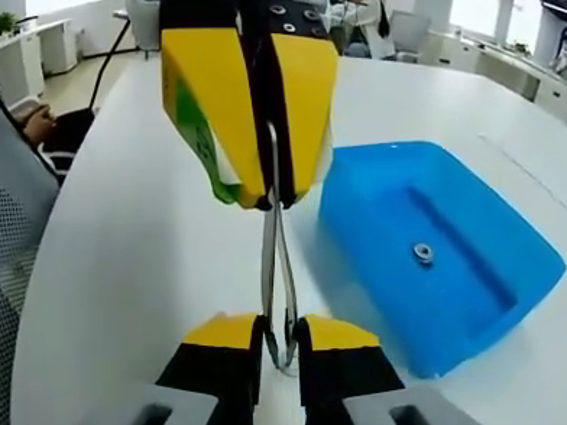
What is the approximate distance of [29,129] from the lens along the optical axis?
573mm

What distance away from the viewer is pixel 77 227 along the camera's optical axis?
0.661 ft

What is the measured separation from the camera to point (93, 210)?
0.218 m

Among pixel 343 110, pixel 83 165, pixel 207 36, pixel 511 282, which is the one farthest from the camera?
pixel 343 110

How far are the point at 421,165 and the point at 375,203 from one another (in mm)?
57

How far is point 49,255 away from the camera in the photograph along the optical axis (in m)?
0.177

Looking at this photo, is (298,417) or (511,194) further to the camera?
(511,194)

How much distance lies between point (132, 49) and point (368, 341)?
447.5cm

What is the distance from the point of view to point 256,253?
0.207 metres

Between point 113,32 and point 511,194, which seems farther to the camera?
point 113,32

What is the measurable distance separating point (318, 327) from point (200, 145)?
0.067 m

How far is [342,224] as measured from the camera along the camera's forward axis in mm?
206

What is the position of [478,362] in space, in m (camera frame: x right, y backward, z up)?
(0.120, -0.146, -0.097)

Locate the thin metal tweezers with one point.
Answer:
(276,245)

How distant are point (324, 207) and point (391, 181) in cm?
7.4

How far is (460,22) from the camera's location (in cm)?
361.2

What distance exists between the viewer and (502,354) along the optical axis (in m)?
0.147

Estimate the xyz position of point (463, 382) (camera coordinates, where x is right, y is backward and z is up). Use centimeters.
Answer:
(10.4, -13.7, -10.4)
